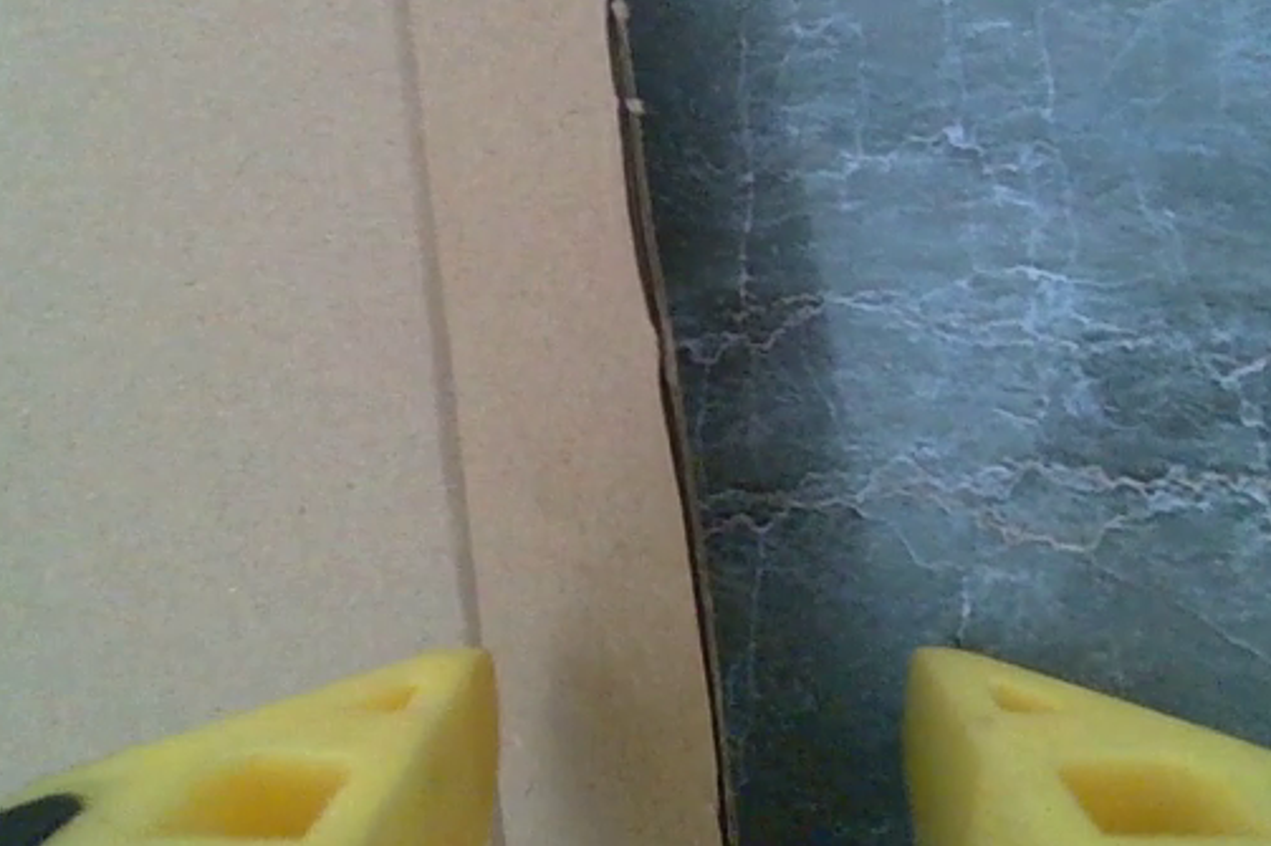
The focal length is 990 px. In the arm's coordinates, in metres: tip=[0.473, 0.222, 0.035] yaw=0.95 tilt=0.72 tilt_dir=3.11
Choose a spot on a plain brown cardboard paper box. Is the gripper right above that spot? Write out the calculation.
Plain brown cardboard paper box: pixel (271, 349)
Where the gripper would land: (749, 670)
Error right in the image ≈ -0.069 m
Error up in the image ≈ 0.037 m
Image right, in the arm's axes = (cos(yaw), sin(yaw)) = (cos(0.95), sin(0.95)) = (0.582, 0.813)
Image up, in the arm's axes = (-sin(yaw), cos(yaw)) = (-0.813, 0.582)
Move = error right × image right + error up × image up = -0.069 × (0.582, 0.813) + 0.037 × (-0.813, 0.582) = (-0.070, -0.035) m
New position = tip + move = (0.473, 0.222) + (-0.070, -0.035) = (0.403, 0.187) m
Distance to move = √((-0.070)² + (-0.035)²) = 0.078 m
Lined up (within 0.02 m)? 0.078 ≥ 0.02, so no
